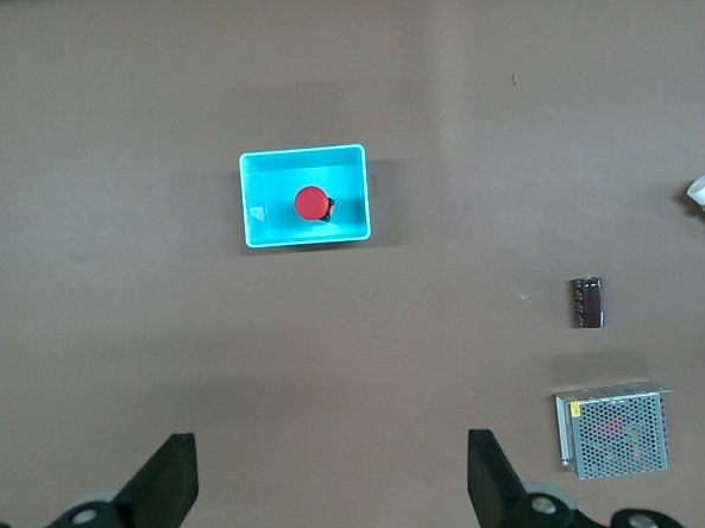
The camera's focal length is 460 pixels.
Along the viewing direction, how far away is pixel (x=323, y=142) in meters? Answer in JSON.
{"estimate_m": 0.593}
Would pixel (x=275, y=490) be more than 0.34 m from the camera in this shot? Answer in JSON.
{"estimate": true}
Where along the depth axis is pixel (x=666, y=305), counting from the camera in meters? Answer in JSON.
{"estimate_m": 0.577}
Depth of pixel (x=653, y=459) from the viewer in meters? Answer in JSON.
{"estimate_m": 0.561}
